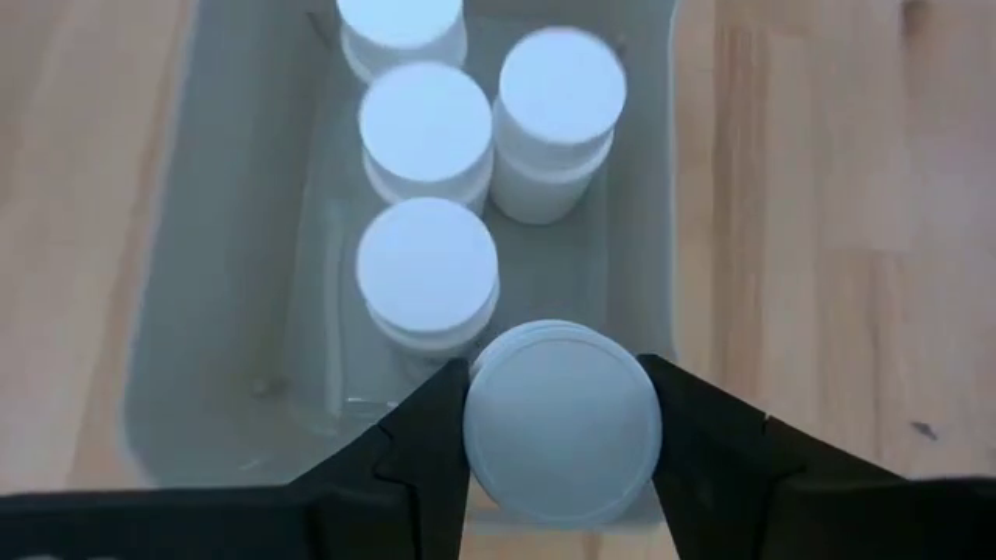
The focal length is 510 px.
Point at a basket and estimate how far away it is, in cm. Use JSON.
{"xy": [173, 329], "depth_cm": 13.9}
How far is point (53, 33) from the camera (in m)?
0.20
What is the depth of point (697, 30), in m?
0.23
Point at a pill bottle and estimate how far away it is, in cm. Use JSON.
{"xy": [559, 419], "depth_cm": 8.7}
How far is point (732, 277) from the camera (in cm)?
21.0
